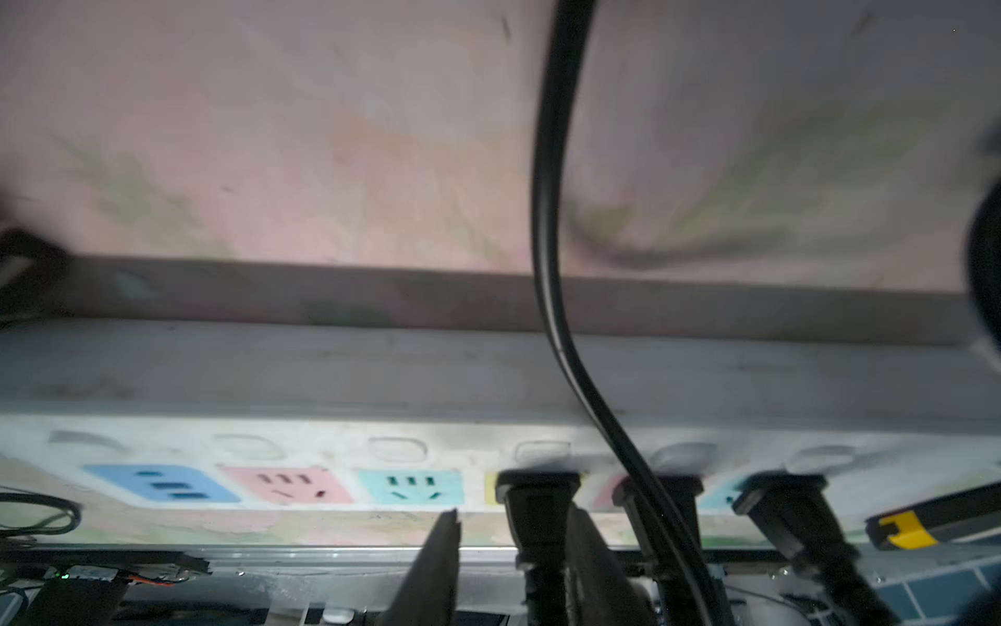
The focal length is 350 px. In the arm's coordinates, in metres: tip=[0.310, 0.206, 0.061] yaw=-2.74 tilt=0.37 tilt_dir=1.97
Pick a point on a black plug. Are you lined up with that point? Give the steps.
Black plug: at (536, 494)
Going straight down, the gripper lands at: (505, 464)
Offset right in the picture ≈ 0.010 m
Offset up in the picture ≈ -0.011 m
Picture right, in the arm's axes = (cos(yaw), sin(yaw)) = (cos(-2.74), sin(-2.74)) = (-0.920, -0.391)
Picture up, in the arm's axes = (-sin(yaw), cos(yaw)) = (0.391, -0.920)
Move = offset right × picture right + offset up × picture up = 0.010 × (-0.920, -0.391) + (-0.011) × (0.391, -0.920) = (-0.014, 0.006) m
Goal = tip + move = (0.310, 0.206) + (-0.014, 0.006) = (0.296, 0.212) m
Length of the move = √((-0.014)² + 0.006²) = 0.015 m
Lined up (within 0.02 m)? 0.015 < 0.02, so yes
